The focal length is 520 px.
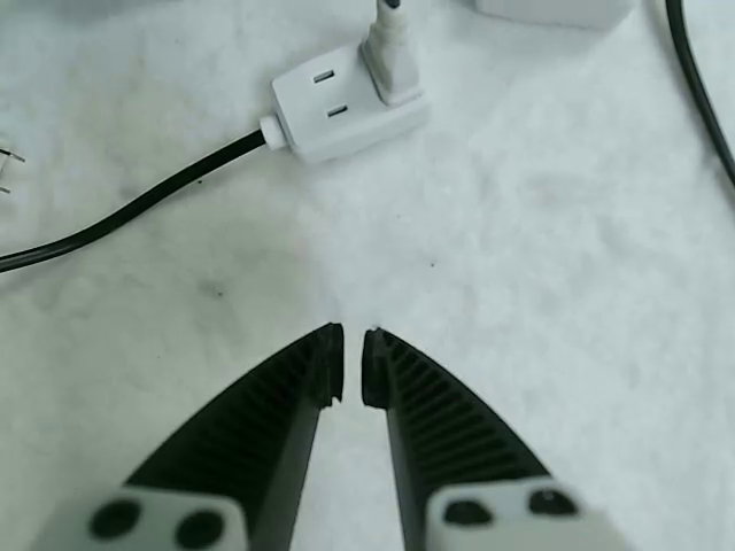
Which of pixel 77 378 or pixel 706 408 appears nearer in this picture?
pixel 706 408

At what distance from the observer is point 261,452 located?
9.0cm

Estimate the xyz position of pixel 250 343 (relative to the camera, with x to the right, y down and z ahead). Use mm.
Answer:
(-41, 28, 194)

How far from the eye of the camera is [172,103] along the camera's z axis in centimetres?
19.4

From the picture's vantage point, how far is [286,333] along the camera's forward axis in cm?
19.3

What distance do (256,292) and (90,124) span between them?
0.090 meters

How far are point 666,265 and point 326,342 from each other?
0.398ft

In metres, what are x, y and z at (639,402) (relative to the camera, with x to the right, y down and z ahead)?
(0.094, 0.045, 0.177)

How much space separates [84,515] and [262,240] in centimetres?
12.8

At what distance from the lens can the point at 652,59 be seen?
6.81 inches

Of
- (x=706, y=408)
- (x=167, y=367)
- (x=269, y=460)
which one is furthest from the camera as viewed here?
(x=167, y=367)

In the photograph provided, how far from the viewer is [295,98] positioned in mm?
172

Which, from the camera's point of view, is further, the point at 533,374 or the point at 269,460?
the point at 533,374

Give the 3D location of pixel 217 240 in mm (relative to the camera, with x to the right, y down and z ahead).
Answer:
(-53, -10, 194)

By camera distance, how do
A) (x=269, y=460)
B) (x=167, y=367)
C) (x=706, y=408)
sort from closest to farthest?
(x=269, y=460)
(x=706, y=408)
(x=167, y=367)

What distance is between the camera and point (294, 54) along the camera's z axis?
188 millimetres

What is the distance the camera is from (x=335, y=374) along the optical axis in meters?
0.129

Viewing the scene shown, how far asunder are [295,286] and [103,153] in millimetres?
89

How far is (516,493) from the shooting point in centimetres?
7.8

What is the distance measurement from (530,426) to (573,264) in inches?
2.28

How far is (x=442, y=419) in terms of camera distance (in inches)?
3.92

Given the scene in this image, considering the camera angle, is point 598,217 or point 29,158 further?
point 29,158

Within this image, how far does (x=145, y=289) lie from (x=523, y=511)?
0.165 m
